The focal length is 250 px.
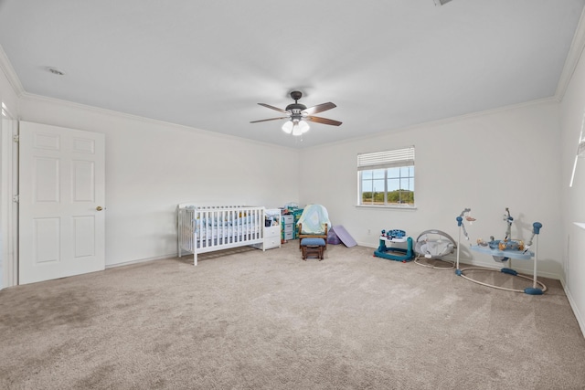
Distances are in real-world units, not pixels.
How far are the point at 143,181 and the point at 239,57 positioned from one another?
2870mm

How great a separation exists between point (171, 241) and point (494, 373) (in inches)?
174

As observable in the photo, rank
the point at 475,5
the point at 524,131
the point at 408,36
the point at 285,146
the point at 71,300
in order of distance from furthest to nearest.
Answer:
the point at 285,146, the point at 524,131, the point at 71,300, the point at 408,36, the point at 475,5

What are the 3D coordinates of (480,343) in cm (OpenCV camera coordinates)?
(138, 110, 182)

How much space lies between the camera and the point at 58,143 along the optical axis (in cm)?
321

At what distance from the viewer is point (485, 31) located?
189 cm

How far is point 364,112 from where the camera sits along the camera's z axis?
3.73m

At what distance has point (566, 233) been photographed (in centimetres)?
287

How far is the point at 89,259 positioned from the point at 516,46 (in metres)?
5.33

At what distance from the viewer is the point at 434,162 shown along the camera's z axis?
14.0 ft

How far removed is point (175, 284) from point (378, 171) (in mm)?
4135

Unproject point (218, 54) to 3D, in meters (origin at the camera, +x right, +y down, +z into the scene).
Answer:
(-0.66, -1.26, 2.22)

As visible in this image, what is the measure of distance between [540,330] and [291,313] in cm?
203

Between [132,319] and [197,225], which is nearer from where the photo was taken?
[132,319]

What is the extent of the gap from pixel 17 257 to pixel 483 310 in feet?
16.9

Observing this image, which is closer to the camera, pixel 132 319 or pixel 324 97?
pixel 132 319

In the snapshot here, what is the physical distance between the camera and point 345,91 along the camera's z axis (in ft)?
9.80

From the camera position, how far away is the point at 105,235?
366cm

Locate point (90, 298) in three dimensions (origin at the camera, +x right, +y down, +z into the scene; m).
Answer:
(-2.13, 1.09, 2.60)

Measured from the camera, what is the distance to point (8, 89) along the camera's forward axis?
2.68 m

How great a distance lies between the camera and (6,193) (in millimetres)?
2820

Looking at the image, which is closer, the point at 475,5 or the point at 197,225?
the point at 475,5

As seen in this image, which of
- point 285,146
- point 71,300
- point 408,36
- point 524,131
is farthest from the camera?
point 285,146
